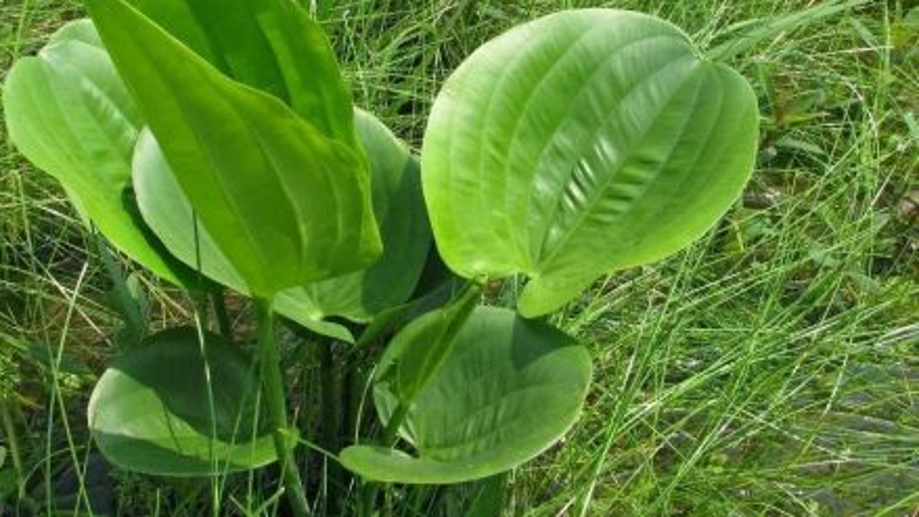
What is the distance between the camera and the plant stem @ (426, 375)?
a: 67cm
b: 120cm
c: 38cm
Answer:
b
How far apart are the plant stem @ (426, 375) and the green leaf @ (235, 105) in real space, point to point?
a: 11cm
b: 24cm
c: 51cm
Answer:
b
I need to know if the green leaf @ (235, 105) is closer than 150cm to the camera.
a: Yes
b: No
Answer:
a
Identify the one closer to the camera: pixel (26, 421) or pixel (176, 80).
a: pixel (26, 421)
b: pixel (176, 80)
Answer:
b
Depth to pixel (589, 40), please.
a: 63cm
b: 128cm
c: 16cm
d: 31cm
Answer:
b
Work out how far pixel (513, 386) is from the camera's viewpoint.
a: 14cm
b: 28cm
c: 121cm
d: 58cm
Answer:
c
